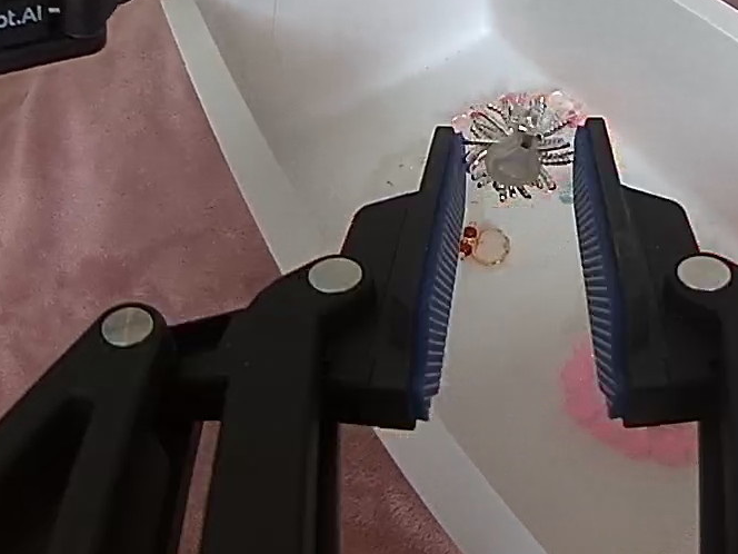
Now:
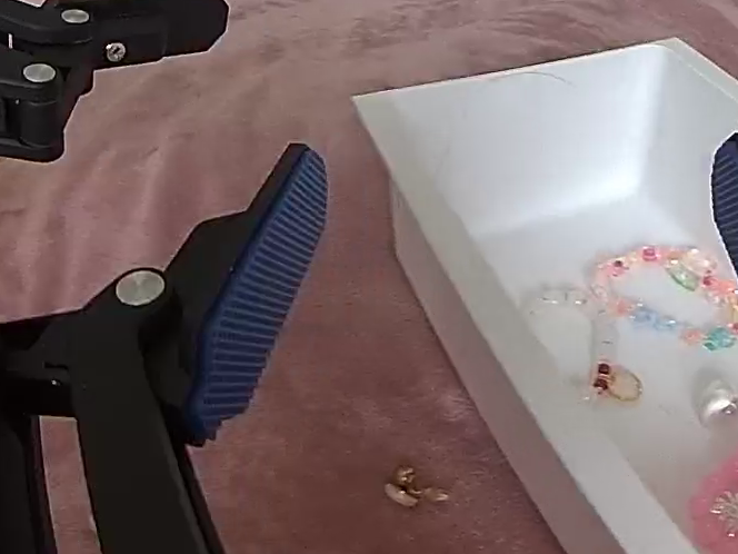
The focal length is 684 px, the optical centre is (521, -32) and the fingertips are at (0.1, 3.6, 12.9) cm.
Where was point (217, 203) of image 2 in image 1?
[85, 137]
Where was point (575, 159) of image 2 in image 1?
[418, 11]
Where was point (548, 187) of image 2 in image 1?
[395, 44]
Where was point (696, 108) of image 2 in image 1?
out of view
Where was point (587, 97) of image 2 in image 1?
out of view
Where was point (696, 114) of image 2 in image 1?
out of view
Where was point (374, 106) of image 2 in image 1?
[182, 0]
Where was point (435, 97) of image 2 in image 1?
out of view
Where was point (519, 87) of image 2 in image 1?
out of view
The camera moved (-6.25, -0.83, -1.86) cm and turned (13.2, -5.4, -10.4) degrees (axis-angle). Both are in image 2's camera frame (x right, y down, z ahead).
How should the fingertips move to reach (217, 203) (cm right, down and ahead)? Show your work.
In image 1: (85, 137)
Lens distortion: too large to triangulate
Depth by eye ~ 31.6 cm
Right of the camera ~ -15.9 cm
Down from the camera ~ 12.2 cm
From the fingertips = (right, down, depth) - fingertips = (-15.9, 12.2, 31.6) - (0.1, 3.6, 12.9) = (-16.0, 8.6, 18.7) cm
Would the fingertips close on that exact spot? no
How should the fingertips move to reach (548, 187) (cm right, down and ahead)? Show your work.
In image 1: (395, 44)
Lens distortion: small
Without the rotation = (395, 44) rotated by (-13.2, 5.4, 10.4) degrees = (429, 188)
Shift in x = 429 - 548 = -119 px
Pixels from centre = 429 - 521 = -92 px
Depth = (focal length * move right - pixels from centre * move ahead) / shift = (684 * (-6.25) - (-92) * (-1.86)) / (-119) = (-4275 - 171.12) / (-119) = -4446.12 / (-119) = 37.4 cm
Right of the camera ~ 1.5 cm
Down from the camera ~ 12.4 cm
From the fingertips = (right, down, depth) - fingertips = (1.5, 12.4, 37.4) - (0.1, 3.6, 12.9) = (1.4, 8.8, 24.5) cm
Would the fingertips close on that exact spot? no
